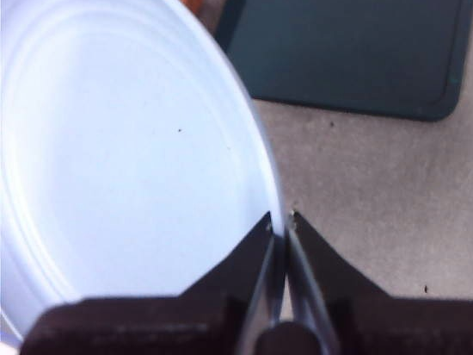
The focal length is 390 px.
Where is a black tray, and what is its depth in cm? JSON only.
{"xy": [356, 40], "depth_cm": 40.3}
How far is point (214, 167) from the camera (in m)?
0.154
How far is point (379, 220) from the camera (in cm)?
34.3
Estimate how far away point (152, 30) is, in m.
0.147
